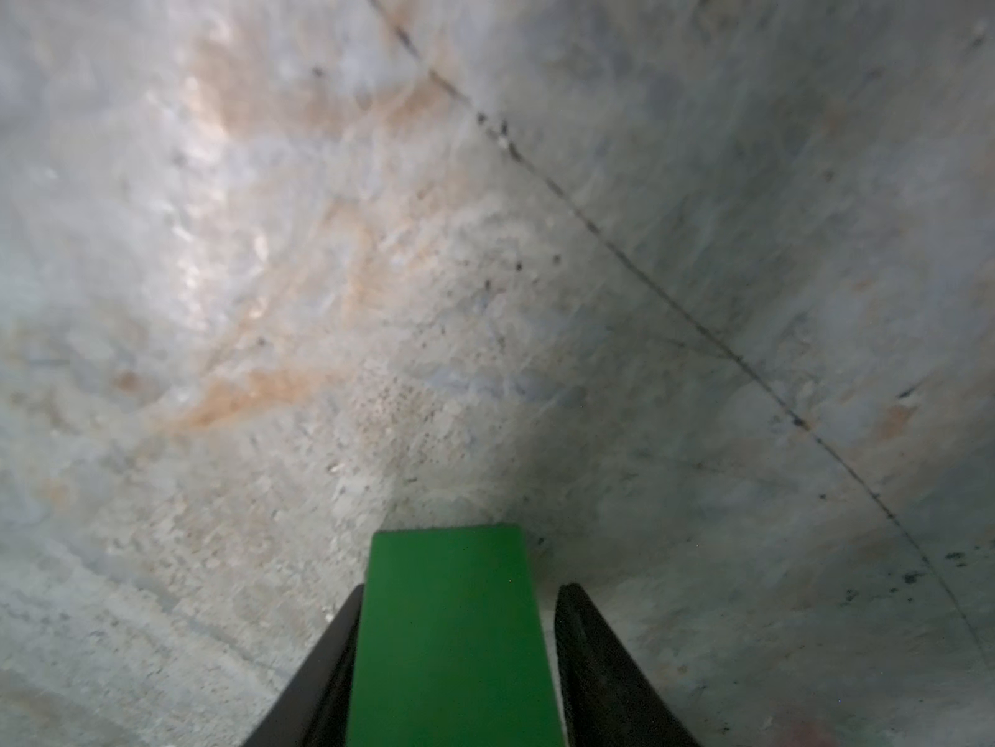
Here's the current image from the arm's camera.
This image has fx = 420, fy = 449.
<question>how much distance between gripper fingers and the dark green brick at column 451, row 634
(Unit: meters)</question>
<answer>The dark green brick at column 451, row 634 is 0.024 m away.</answer>
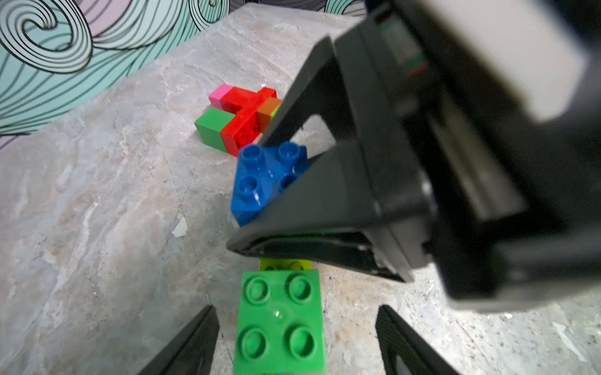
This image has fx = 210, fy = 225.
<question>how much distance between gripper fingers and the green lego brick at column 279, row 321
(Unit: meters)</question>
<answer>The green lego brick at column 279, row 321 is 0.011 m away.</answer>
